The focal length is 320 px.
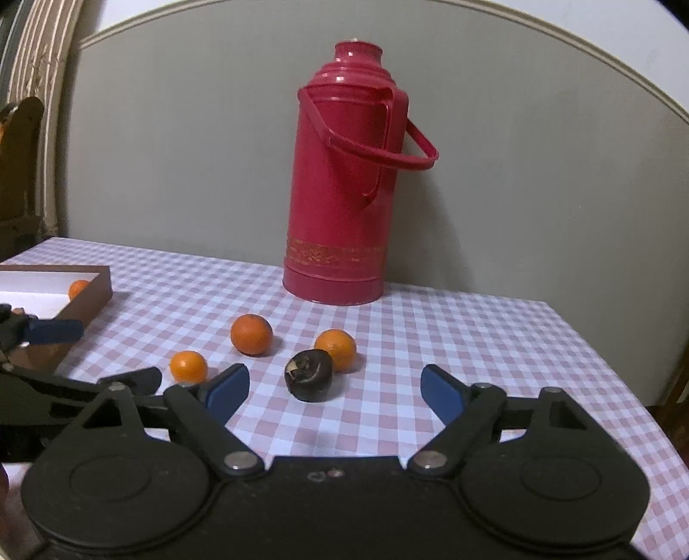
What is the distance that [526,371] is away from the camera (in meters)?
0.311

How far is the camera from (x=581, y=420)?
0.214 feet

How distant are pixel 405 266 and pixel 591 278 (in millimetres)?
407

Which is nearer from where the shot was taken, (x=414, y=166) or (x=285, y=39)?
(x=414, y=166)

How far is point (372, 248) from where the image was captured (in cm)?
42.2

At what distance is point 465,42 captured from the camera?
0.402m

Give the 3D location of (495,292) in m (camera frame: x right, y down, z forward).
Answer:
(0.295, 0.003, 0.548)

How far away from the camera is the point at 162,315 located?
347mm

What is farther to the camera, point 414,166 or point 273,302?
point 273,302

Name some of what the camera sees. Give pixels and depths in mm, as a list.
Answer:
- deeper-orange mandarin (252, 340): 290 mm

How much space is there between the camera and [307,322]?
1.243 feet

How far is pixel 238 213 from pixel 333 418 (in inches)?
17.78

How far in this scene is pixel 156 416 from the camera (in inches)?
3.07

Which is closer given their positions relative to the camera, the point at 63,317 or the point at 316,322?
the point at 63,317

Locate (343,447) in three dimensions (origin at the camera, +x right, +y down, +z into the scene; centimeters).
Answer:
(0.5, 11.1, 20.8)

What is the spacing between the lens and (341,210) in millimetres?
389

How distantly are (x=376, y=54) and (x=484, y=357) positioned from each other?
16.53 inches

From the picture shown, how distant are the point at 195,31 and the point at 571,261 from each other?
0.883 m
